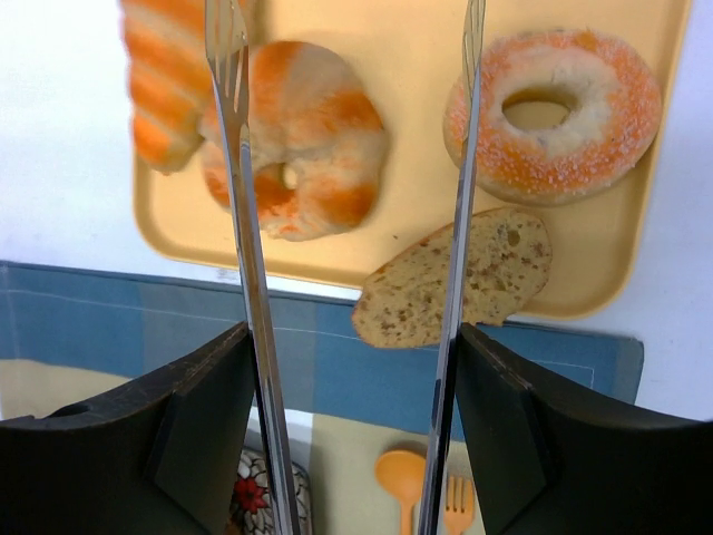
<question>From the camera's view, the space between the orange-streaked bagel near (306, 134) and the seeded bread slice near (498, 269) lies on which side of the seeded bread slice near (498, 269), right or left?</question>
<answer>left</answer>
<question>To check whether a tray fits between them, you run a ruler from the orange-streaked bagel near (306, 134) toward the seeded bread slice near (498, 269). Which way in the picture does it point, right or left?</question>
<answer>right</answer>
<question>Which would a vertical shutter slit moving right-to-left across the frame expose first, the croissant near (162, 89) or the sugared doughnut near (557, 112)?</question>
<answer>the sugared doughnut</answer>
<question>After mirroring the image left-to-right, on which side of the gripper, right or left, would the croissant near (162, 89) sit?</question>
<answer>right</answer>
